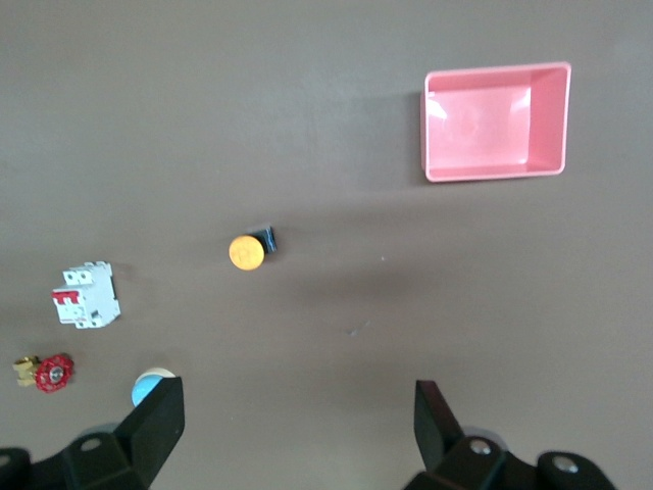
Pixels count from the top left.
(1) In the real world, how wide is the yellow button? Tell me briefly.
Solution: 37 millimetres
